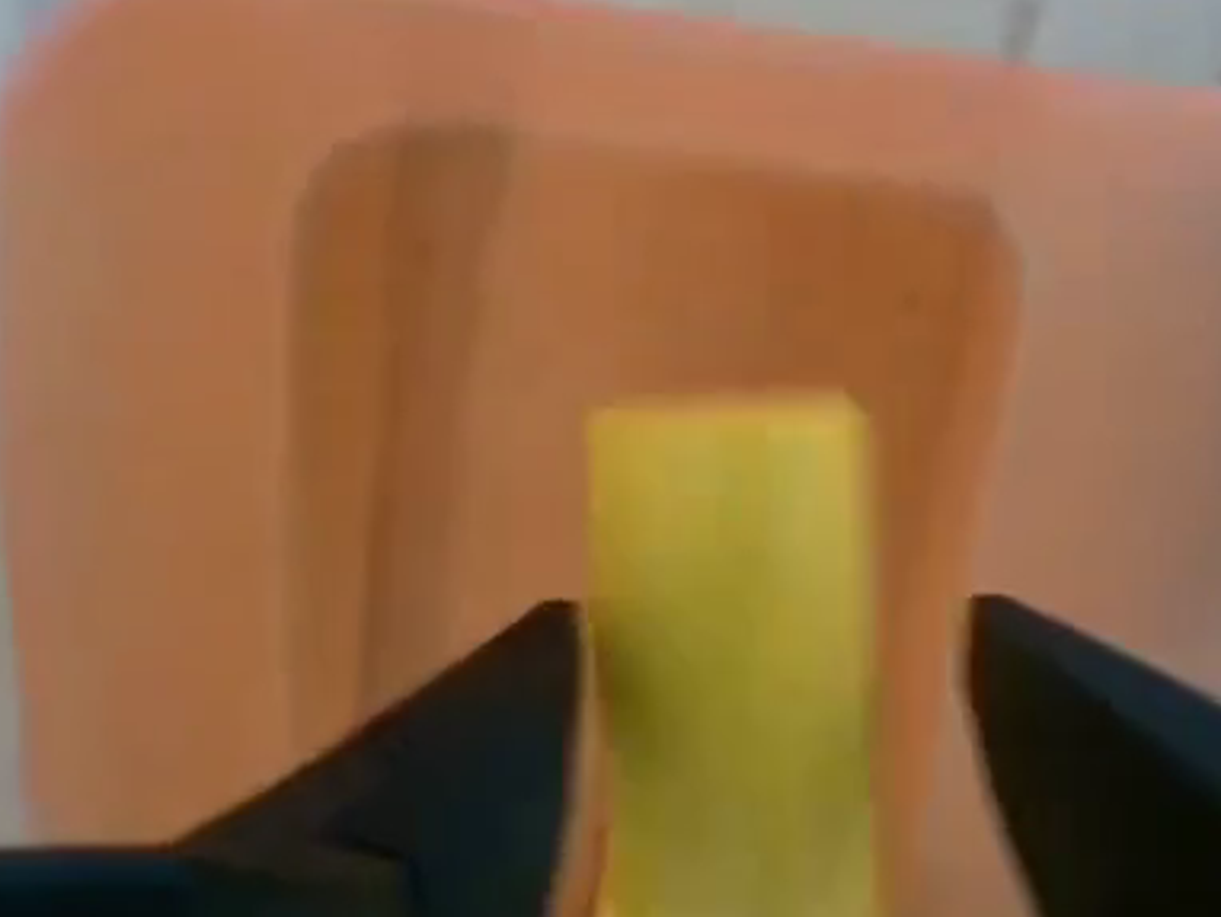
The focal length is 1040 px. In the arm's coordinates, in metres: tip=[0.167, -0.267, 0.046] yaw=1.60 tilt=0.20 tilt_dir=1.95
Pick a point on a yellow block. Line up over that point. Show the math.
Yellow block: at (730, 678)
Going straight down, the gripper lands at: (770, 648)
Gap right in the picture: about -0.008 m
Gap up in the picture: about 0.003 m
Picture right, in the arm's axes = (cos(yaw), sin(yaw)) = (cos(1.60), sin(1.60)) = (-0.029, 1.000)
Picture up, in the arm's axes = (-sin(yaw), cos(yaw)) = (-1.000, -0.029)
Move = gap right * picture right + gap up * picture up = -0.008 * (-0.029, 1.000) + 0.003 * (-1.000, -0.029) = (-0.003, -0.008) m
Target = tip + move = (0.167, -0.267) + (-0.003, -0.008) = (0.164, -0.275) m
Distance to move = sqrt((-0.003)^2 + (-0.008)^2) = 0.009 m
Lined up before moving (within 0.02 m)? 0.009 < 0.02, so yes
